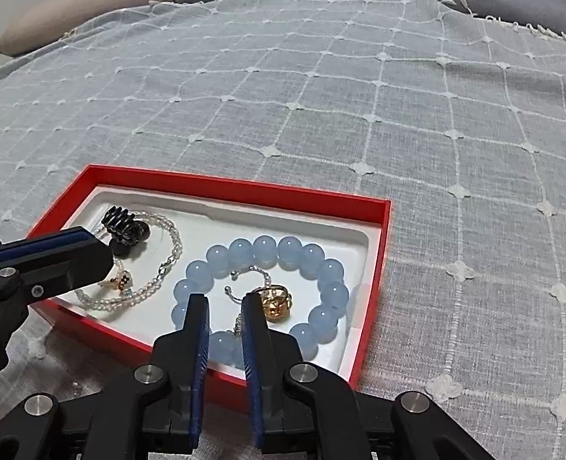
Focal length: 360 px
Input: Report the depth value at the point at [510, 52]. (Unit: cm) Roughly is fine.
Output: 37 centimetres.
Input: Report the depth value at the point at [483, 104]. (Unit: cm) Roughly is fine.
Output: 30 centimetres.
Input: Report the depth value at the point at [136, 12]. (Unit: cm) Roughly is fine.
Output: 66 centimetres.
